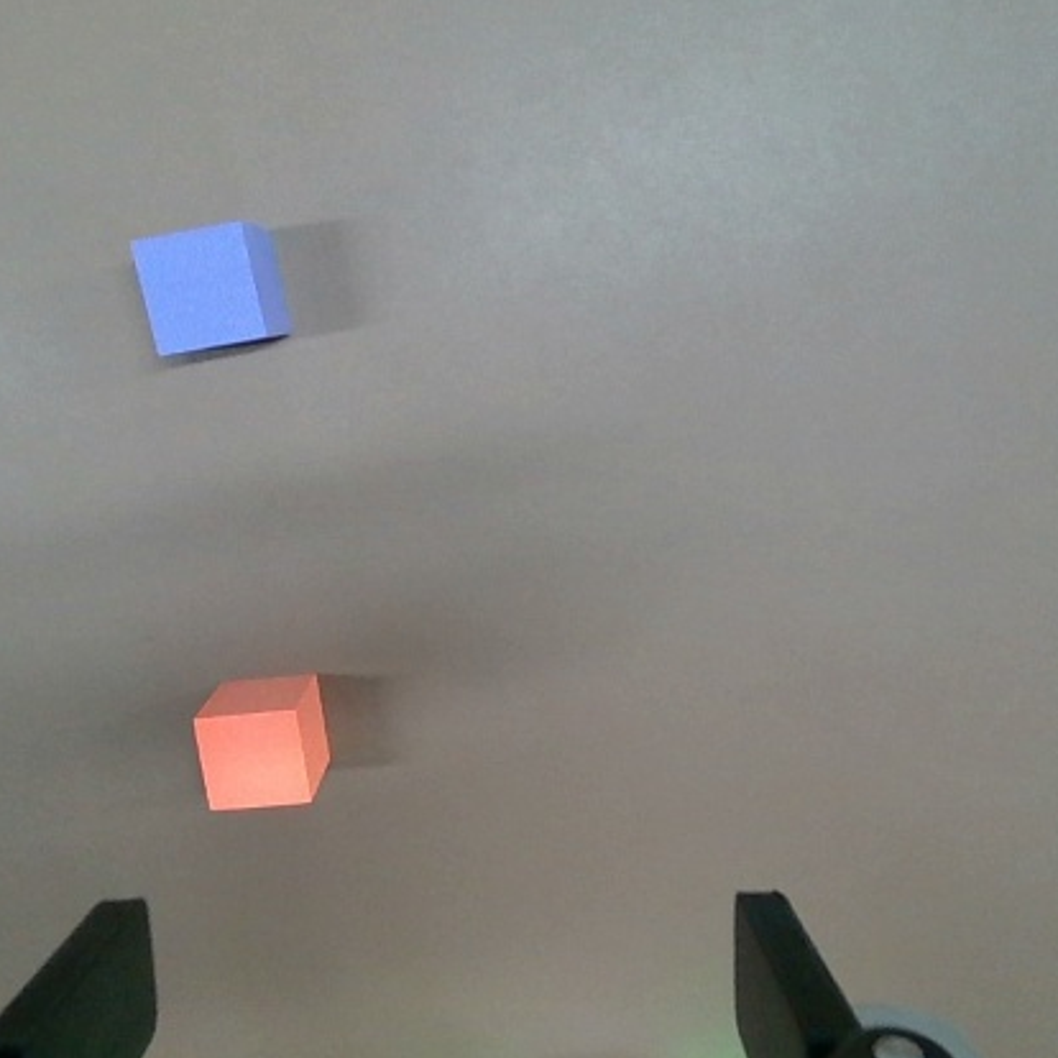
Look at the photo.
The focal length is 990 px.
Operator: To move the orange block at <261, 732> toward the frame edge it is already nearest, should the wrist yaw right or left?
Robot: right
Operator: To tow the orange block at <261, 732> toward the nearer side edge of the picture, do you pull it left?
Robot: yes
